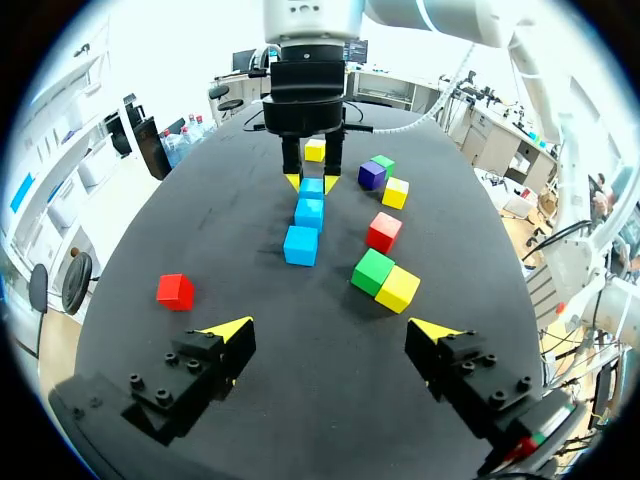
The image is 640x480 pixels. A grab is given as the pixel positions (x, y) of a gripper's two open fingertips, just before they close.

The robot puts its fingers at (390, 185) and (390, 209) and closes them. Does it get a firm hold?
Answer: Yes

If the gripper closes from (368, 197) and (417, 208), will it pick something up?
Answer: Yes

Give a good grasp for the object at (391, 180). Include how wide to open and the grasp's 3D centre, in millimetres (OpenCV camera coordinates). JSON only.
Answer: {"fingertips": [[377, 192], [410, 203]], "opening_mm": 52, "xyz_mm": [94, -69, 294]}

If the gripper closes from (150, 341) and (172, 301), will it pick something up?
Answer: No

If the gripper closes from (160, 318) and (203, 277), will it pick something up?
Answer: Yes

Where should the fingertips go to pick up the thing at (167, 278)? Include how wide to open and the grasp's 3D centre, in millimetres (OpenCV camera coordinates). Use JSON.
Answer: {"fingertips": [[168, 317], [194, 277]], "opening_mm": 57, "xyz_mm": [-163, 58, 184]}

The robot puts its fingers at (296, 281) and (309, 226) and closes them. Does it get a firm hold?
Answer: No

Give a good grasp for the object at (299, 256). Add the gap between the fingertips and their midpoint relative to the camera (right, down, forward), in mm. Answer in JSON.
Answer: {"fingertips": [[279, 248], [326, 254]], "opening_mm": 53, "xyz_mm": [-30, 7, 230]}

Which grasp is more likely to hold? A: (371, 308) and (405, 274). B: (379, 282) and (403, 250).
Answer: A

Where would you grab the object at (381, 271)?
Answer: [[350, 308], [401, 261]]

